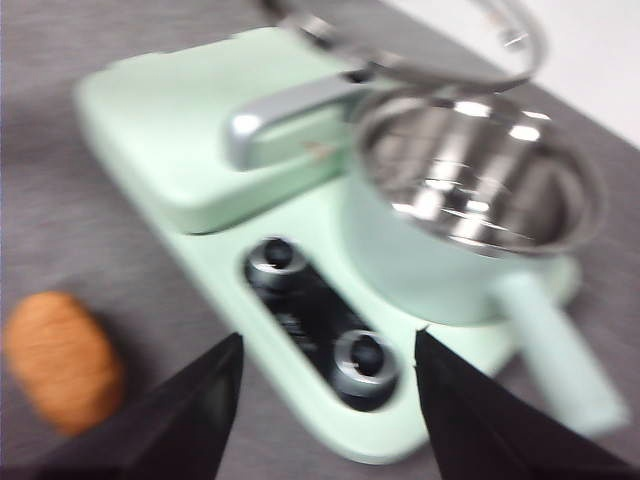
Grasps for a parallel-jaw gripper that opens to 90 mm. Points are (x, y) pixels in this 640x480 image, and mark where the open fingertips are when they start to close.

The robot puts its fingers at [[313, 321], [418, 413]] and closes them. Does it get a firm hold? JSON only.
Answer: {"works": true}

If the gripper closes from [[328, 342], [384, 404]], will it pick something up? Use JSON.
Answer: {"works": true}

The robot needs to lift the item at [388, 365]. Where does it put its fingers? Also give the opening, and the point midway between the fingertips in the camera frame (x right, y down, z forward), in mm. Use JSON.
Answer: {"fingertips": [[321, 340], [404, 394]], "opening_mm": 58, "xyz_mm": [20, 78, 273]}

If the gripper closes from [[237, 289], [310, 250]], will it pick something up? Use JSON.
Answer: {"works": false, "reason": "blocked"}

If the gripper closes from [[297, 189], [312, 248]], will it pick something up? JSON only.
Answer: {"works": false, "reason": "misses"}

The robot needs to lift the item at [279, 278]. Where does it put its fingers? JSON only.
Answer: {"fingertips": [[254, 228], [303, 307]]}

